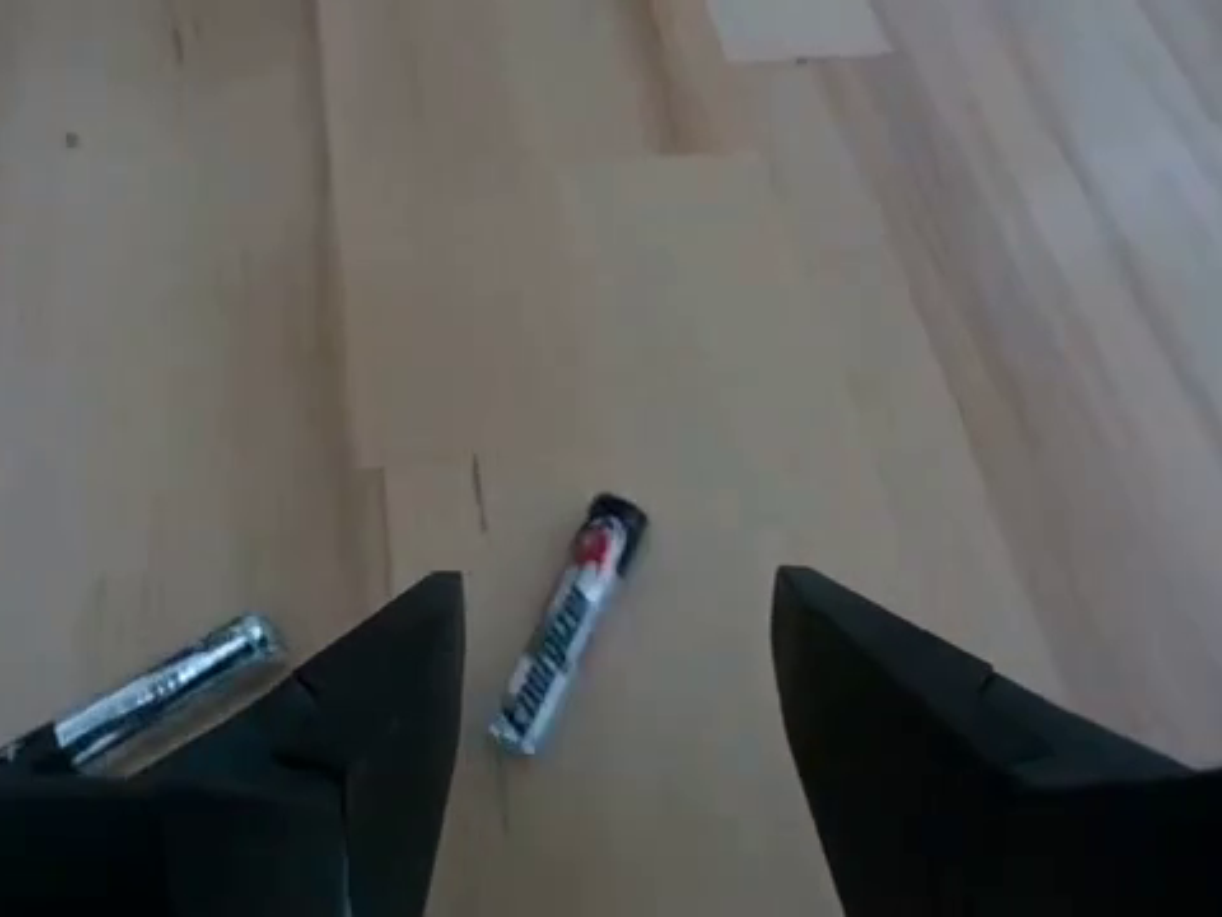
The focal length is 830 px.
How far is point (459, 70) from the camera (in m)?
0.184
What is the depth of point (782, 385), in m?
0.155
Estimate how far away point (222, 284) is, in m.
0.157
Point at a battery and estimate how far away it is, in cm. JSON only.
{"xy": [607, 538], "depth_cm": 13.2}
